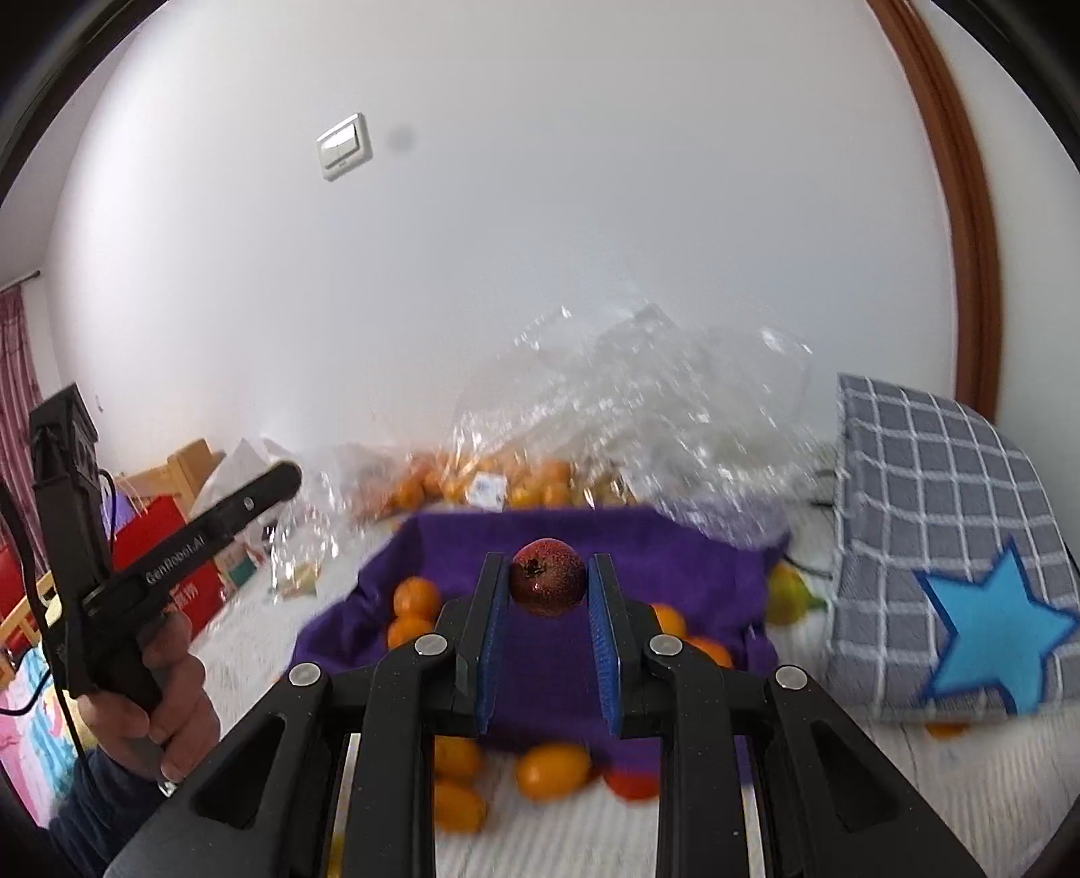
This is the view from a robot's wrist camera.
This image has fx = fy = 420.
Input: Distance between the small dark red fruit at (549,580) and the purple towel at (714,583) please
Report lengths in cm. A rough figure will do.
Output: Around 22 cm.
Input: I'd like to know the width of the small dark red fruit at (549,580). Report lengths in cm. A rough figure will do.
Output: Around 2 cm.
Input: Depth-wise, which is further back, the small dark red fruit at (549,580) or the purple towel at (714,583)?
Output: The purple towel.
